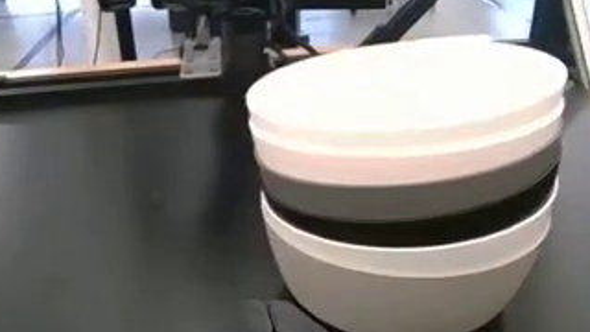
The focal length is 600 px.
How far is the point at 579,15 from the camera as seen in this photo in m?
0.742

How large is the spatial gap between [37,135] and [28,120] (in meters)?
0.058

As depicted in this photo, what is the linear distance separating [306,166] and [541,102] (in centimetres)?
10.8

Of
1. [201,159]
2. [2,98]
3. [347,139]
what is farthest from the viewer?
[2,98]

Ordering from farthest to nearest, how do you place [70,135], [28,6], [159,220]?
[28,6] > [70,135] > [159,220]

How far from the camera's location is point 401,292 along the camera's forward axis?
30.2 cm

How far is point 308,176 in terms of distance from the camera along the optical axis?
28.9cm

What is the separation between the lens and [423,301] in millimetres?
305

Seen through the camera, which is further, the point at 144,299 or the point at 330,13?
the point at 330,13

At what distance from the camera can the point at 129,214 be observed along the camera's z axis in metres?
0.479

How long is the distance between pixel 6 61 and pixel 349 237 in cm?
450.7

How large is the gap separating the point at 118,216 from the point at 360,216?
0.846 ft

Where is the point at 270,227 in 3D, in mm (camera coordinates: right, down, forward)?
(-15, 35, 337)

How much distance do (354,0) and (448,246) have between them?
90.9 cm

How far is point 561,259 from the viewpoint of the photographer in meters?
0.414

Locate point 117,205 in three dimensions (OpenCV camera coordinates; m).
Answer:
(-0.151, 0.033, 0.492)

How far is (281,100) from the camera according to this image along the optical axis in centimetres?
32.7

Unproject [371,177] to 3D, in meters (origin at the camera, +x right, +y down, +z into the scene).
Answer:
(0.033, 0.006, 0.276)

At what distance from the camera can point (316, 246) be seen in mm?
304

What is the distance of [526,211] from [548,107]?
0.161 feet

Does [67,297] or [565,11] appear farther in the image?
[565,11]

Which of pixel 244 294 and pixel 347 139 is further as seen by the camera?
pixel 244 294

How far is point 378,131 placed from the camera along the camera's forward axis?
0.885 feet
